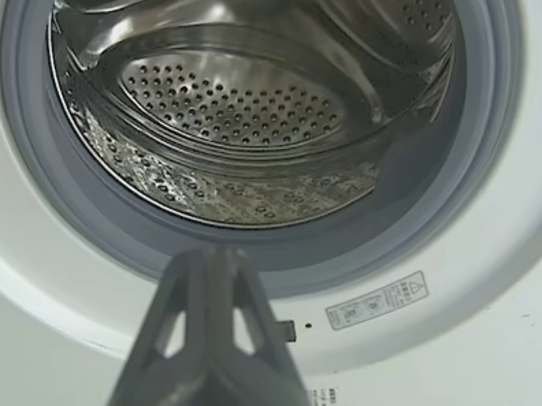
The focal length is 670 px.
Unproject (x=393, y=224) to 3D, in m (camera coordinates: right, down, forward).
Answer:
(0.090, 0.018, 0.512)

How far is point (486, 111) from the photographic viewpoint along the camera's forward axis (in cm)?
46.2

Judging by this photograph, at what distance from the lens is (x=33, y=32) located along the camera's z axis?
0.444m

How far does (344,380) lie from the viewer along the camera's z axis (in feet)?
1.873

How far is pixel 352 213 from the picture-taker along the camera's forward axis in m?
0.540

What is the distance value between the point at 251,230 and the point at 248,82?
0.991 feet

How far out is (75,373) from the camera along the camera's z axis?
1.900ft

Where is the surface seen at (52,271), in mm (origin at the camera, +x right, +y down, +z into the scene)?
(-180, 57, 541)

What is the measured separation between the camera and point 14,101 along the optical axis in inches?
18.19

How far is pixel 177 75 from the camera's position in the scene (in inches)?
33.14

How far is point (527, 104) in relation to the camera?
45.9cm

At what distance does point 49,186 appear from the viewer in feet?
1.633

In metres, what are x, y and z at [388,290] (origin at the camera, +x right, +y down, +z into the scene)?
(0.093, 0.071, 0.545)

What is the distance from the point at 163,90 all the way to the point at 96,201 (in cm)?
35.6

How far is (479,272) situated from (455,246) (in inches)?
1.22
